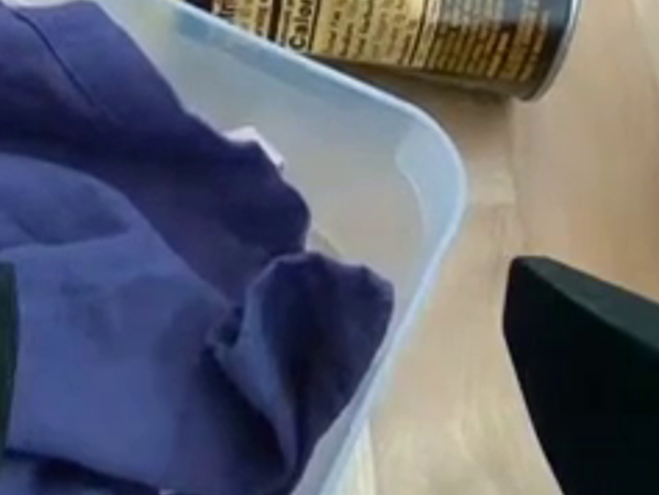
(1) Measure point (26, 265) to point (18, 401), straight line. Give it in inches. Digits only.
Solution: 1
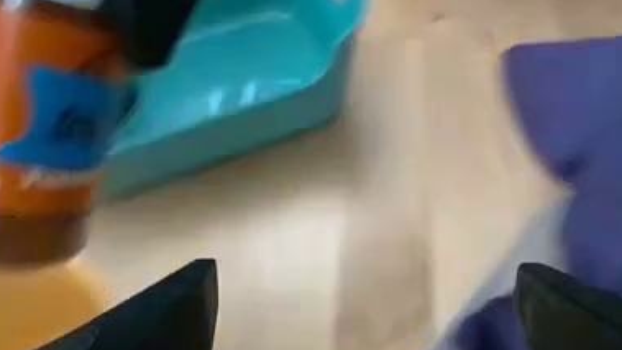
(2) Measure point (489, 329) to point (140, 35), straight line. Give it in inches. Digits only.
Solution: 6
